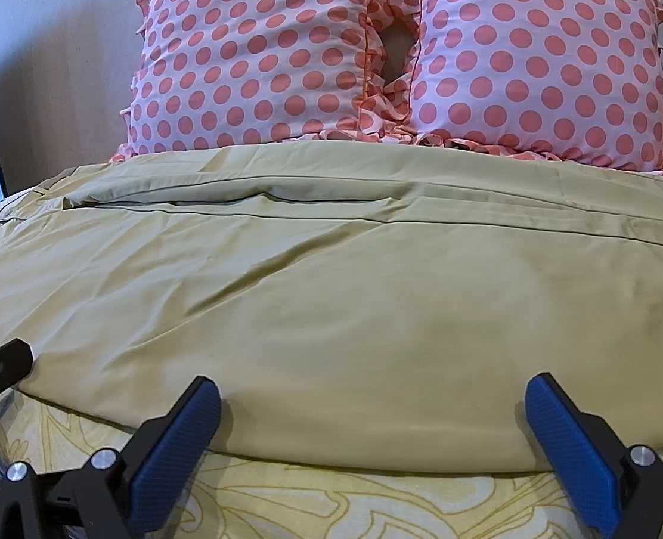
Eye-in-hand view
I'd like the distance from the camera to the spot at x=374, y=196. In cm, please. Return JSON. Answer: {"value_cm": 25.8}
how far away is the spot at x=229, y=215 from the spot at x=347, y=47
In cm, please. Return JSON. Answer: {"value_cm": 33.6}
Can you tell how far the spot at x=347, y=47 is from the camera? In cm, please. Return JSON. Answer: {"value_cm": 44.3}
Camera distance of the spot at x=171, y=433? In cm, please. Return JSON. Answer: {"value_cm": 8.0}
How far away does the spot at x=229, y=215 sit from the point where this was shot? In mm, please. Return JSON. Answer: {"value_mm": 261}
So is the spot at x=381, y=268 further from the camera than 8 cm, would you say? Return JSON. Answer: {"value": true}
